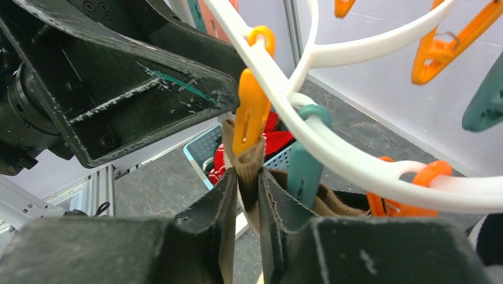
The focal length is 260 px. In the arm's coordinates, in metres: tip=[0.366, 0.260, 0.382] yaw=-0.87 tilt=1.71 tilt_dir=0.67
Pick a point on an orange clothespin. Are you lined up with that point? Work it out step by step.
Orange clothespin: at (252, 112)
Where the gripper would land, going straight down: (247, 171)
Gap right in the image: about 0.014 m
Gap up in the image: about -0.004 m
Image right, in the arm's axes = (cos(yaw), sin(yaw)) = (cos(-0.87), sin(-0.87)) = (0.645, -0.764)
Image up, in the arm's axes = (-sin(yaw), cos(yaw)) = (0.764, 0.645)
Move = gap right * image right + gap up * image up = 0.014 * (0.645, -0.764) + (-0.004) * (0.764, 0.645) = (0.006, -0.013) m
Goal = tip + move = (0.366, 0.260) + (0.006, -0.013) = (0.372, 0.247) m
Distance to move = sqrt(0.006^2 + (-0.013)^2) = 0.014 m
Lined up (within 0.02 m)? 0.014 < 0.02, so yes
